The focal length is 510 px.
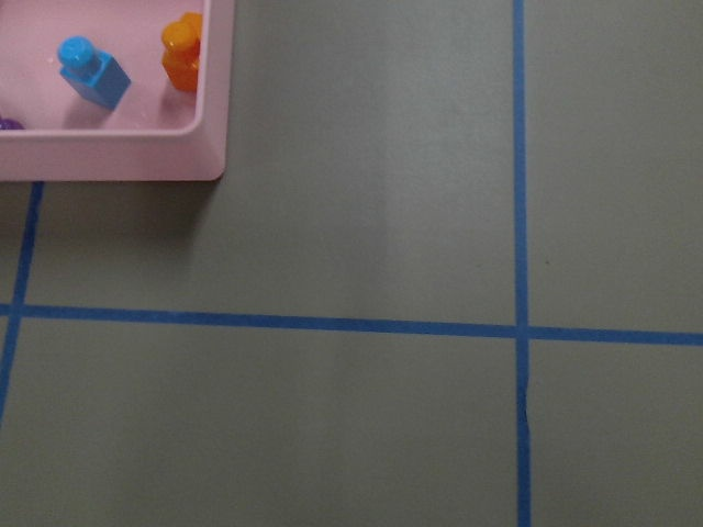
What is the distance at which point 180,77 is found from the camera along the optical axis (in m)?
0.410

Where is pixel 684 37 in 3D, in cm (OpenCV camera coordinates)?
(29.3, -19.7, 44.3)

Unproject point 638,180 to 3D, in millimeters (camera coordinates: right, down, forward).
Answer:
(236, -67, 416)

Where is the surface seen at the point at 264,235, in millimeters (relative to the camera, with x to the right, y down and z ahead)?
(-70, -21, 404)

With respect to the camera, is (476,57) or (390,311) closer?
(390,311)

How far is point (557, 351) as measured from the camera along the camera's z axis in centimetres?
38.8

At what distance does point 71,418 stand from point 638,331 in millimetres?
434

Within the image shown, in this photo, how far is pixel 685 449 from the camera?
37.5 cm

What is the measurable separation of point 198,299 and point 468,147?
250 millimetres

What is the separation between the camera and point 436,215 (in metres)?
0.409

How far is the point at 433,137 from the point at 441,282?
0.122 meters

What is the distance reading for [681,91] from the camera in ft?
1.417

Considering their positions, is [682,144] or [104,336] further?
[682,144]

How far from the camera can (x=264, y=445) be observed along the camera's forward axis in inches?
14.67

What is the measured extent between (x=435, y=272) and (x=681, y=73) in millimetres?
281

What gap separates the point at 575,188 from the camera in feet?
1.359

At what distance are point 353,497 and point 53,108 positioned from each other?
1.298ft

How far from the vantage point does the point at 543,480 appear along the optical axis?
14.54 inches

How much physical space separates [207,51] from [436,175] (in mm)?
197

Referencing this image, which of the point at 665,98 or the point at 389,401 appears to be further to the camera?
the point at 665,98

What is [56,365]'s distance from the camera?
0.382 meters
